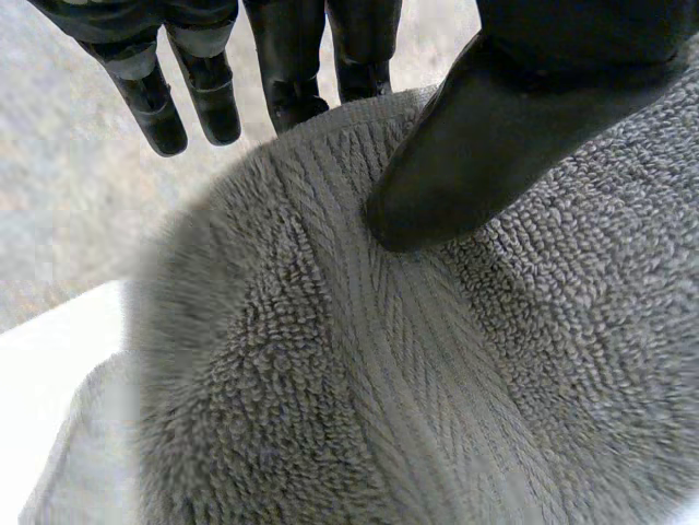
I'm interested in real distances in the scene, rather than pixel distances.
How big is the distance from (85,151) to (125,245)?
0.436 ft

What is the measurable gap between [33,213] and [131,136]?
15.9 cm

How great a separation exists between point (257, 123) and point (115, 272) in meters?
0.306

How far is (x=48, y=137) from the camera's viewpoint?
1.766 ft

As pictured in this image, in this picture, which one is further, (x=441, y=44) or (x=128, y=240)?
(x=441, y=44)

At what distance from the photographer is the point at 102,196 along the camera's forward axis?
1.898ft

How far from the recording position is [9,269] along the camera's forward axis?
54.1 centimetres

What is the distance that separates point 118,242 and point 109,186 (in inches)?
3.03

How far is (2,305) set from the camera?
54.4 centimetres

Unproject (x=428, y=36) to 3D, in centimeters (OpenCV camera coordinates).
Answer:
(14.7, -43.2, 80.2)

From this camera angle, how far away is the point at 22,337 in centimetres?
50.0

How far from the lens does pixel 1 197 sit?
525mm

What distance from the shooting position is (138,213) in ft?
1.983

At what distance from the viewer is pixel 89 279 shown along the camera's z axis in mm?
587

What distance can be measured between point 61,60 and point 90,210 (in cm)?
18.7

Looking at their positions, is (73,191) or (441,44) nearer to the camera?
(73,191)

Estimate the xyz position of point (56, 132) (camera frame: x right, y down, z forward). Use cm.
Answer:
(-37.5, -17.0, 54.1)

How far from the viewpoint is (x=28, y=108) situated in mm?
524

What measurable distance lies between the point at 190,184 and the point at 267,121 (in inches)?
6.12

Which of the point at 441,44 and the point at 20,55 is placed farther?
the point at 441,44

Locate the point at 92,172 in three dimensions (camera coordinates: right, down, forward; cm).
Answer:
(-34.5, -12.5, 56.8)
